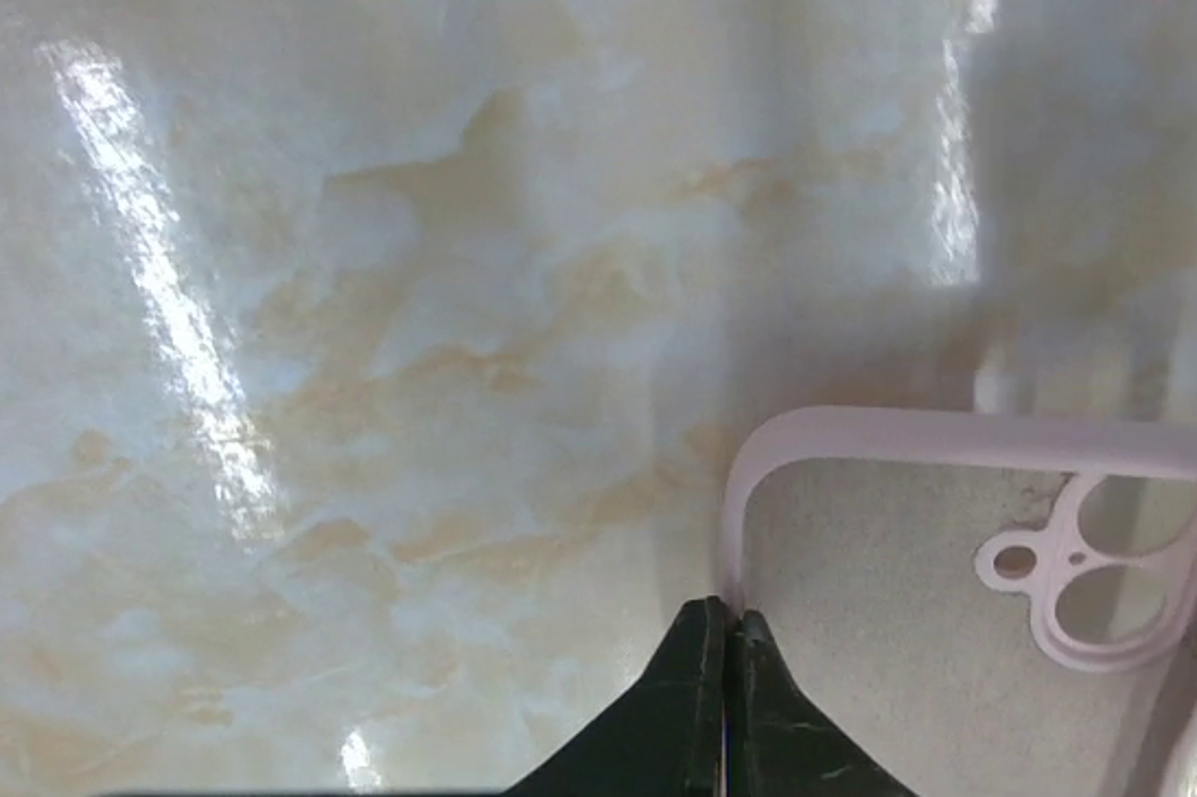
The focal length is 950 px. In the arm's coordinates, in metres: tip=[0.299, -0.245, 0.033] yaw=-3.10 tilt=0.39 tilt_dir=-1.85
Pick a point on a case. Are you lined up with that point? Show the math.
Case: at (872, 644)
Going straight down, the gripper lands at: (706, 573)
Error right in the image ≈ 0.030 m
Error up in the image ≈ -0.017 m
Image right, in the arm's axes = (cos(yaw), sin(yaw)) = (cos(-3.10), sin(-3.10)) = (-0.999, -0.042)
Image up, in the arm's axes = (-sin(yaw), cos(yaw)) = (0.042, -0.999)
Move = error right * image right + error up * image up = 0.030 * (-0.999, -0.042) + (-0.017) * (0.042, -0.999) = (-0.031, 0.016) m
New position = tip + move = (0.299, -0.245) + (-0.031, 0.016) = (0.268, -0.229) m
Distance to move = sqrt((-0.031)^2 + 0.016^2) = 0.035 m
Lined up (within 0.02 m)? 0.035 >= 0.02, so no
